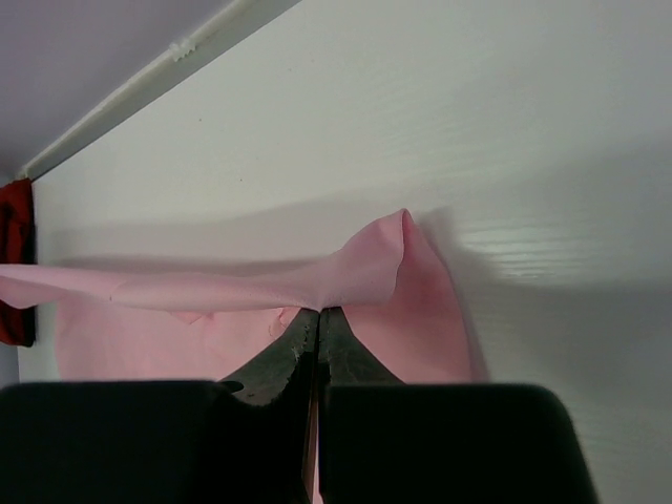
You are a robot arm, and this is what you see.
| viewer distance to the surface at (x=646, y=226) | 13.0 cm. |
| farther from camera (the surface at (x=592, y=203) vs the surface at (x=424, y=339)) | The surface at (x=424, y=339). |
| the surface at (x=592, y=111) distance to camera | 13.9 cm. |
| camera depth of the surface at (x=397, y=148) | 19.0 cm. |
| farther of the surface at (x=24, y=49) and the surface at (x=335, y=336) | The surface at (x=24, y=49). |
